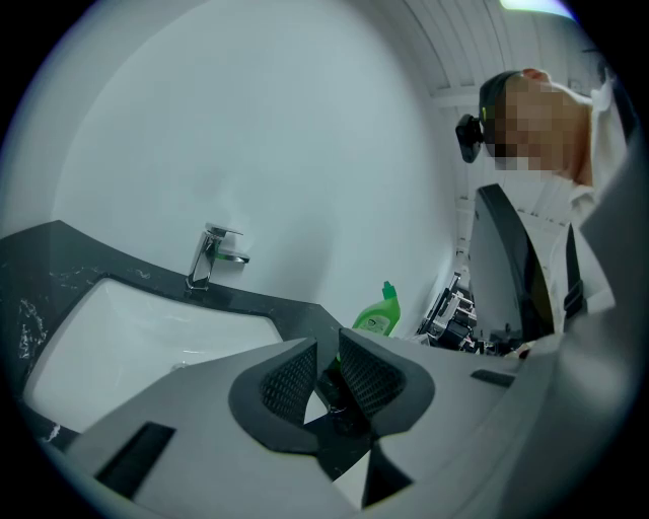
Input: How far back from the lens is the spot at 342,117? (in cm) Roughly is fine. Use a full sentence.
Output: Measured from the camera, the spot at 342,117 is 47 centimeters away.
Input: The spot at 395,261 or the spot at 377,360: which one is nearer the camera? Use a full sentence.
Output: Between the spot at 395,261 and the spot at 377,360, the lens is nearest to the spot at 377,360.
Input: How far from the spot at 342,117 is the spot at 260,131? (in cm) Roughly is fine. Use a full sentence.
Output: Measured in 3D, the distance from the spot at 260,131 to the spot at 342,117 is 34 centimeters.
Input: Please tell me the depth of the spot at 260,131 as seen from the camera. (in cm) Roughly is fine. Use a full sentence.
Output: The camera sees the spot at 260,131 at a depth of 35 centimeters.
